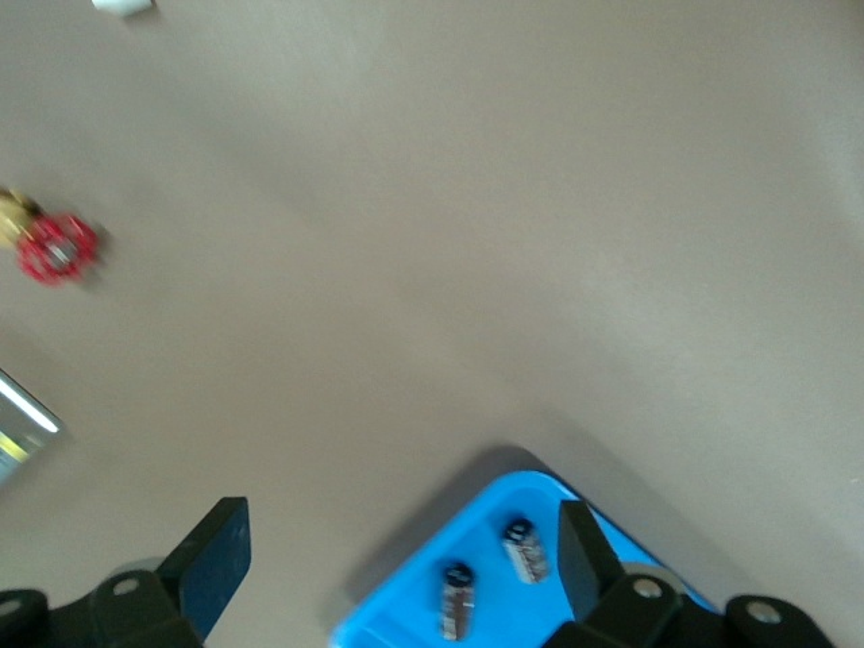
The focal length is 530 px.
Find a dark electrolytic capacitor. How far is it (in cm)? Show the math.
Location: (523, 546)
Opposite edges: (512, 523), (541, 579)
Span in the image = sqrt((541 - 512)^2 + (579 - 523)^2) = 63 px
Real span: about 5.4 cm
Distance = focal length * real span / span in the image = 530 * 5.4 / 63 = 45.4 cm
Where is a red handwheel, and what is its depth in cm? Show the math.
Location: (58, 246)
Opposite edges: (33, 277), (81, 220)
Span in the image = sqrt((81 - 33)^2 + (277 - 220)^2) = 75 px
Real span: about 4.9 cm
Distance = focal length * real span / span in the image = 530 * 4.9 / 75 = 34.6 cm
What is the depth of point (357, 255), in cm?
38.9
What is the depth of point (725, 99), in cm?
35.9
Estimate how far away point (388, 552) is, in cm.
46.6
